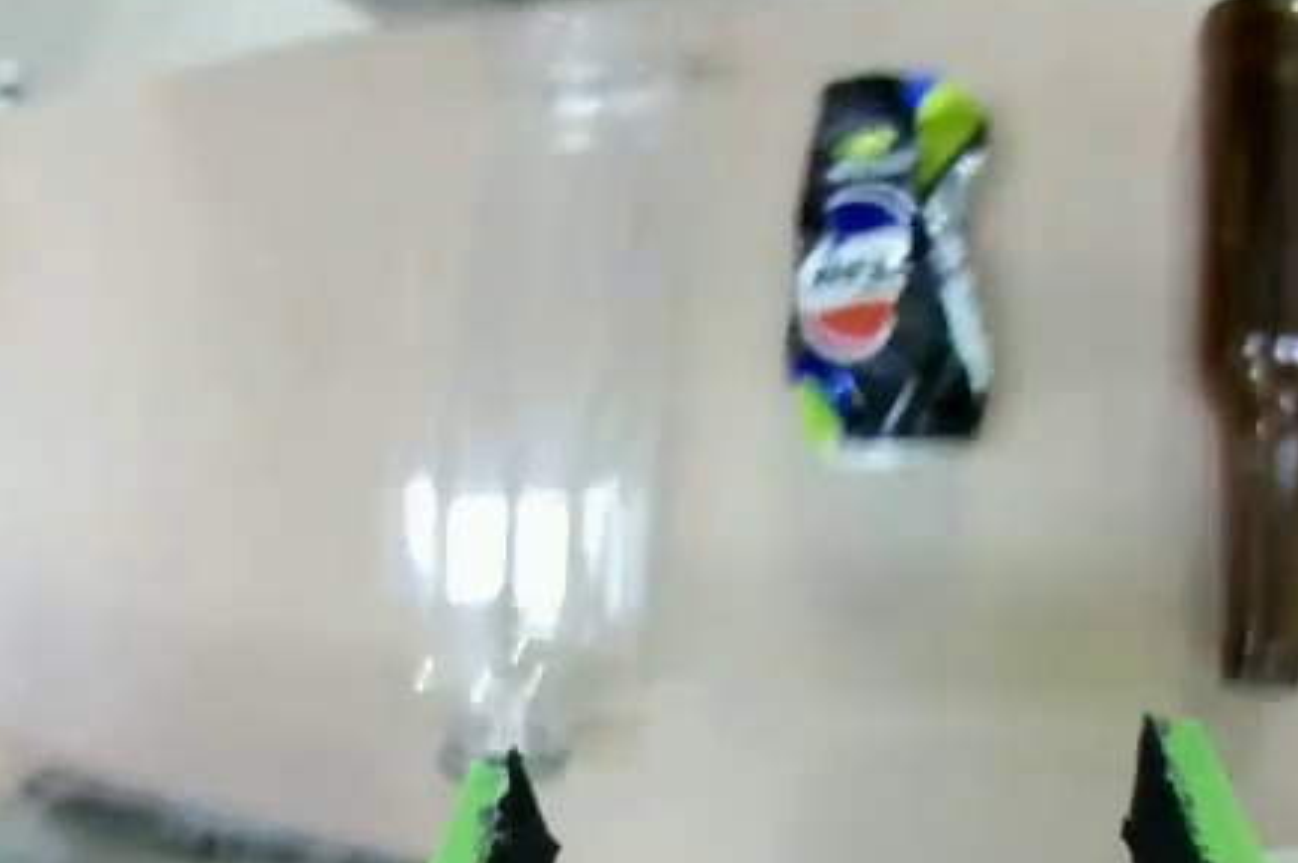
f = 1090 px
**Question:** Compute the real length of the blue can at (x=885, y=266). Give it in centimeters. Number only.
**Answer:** 10.6

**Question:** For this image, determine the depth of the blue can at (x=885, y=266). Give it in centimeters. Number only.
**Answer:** 28.3

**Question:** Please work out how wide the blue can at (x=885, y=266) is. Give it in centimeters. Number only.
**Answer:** 5.0

